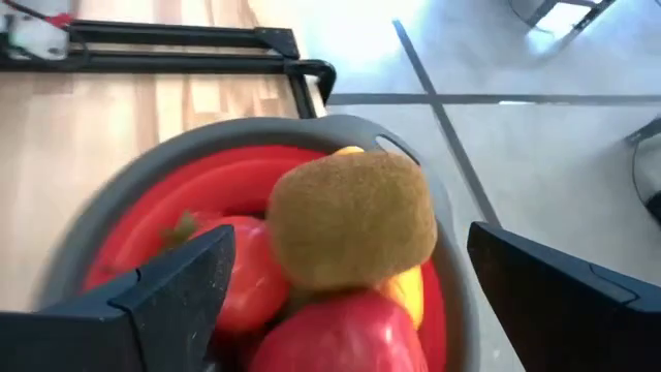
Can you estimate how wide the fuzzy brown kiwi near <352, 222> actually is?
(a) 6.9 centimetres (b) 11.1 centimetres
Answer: (a) 6.9 centimetres
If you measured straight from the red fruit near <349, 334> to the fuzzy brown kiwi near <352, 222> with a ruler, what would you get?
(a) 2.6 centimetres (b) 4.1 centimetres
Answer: (b) 4.1 centimetres
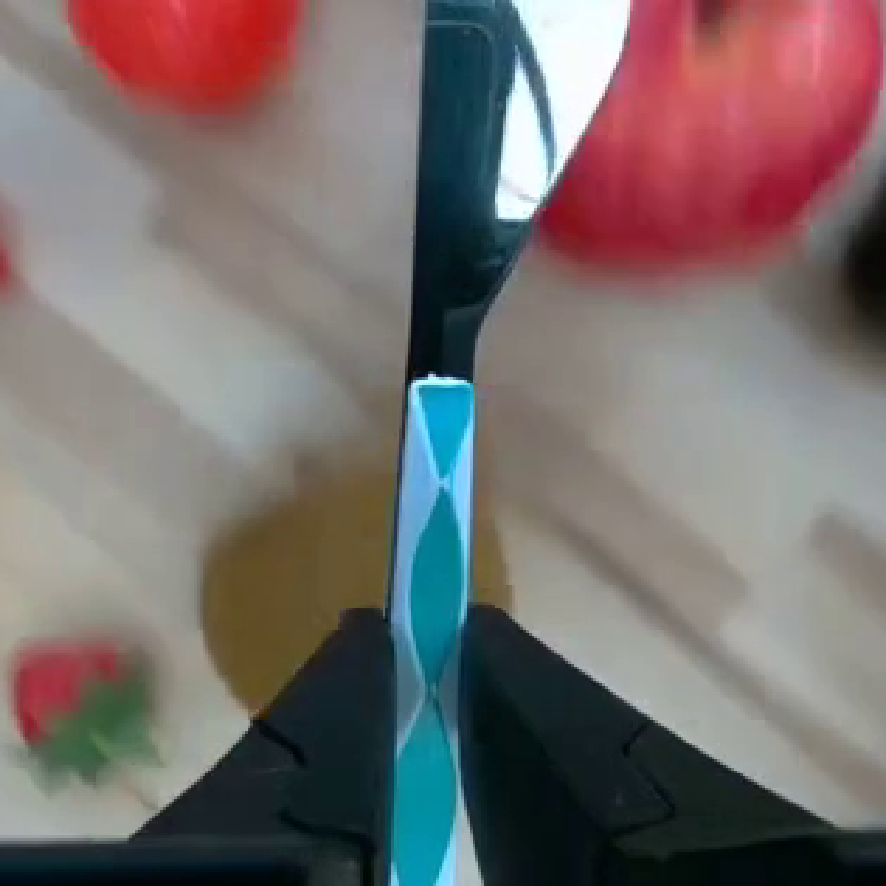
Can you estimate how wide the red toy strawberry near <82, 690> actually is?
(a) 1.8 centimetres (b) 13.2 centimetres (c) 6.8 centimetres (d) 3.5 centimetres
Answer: (d) 3.5 centimetres
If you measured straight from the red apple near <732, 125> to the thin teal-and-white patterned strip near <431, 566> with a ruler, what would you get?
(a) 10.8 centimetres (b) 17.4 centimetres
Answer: (a) 10.8 centimetres
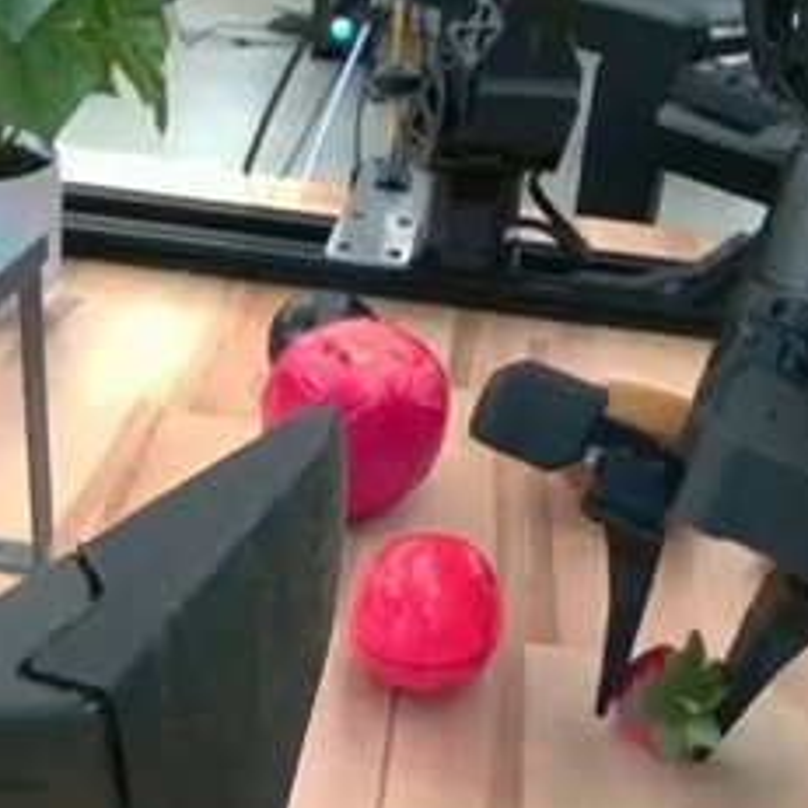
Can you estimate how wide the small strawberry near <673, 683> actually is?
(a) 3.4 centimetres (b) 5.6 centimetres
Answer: (a) 3.4 centimetres
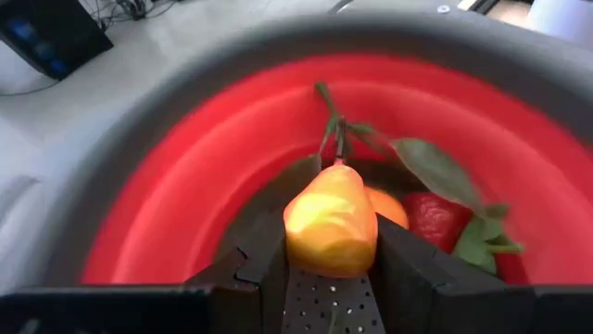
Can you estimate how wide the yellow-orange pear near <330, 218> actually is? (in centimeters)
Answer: 2.8 centimetres
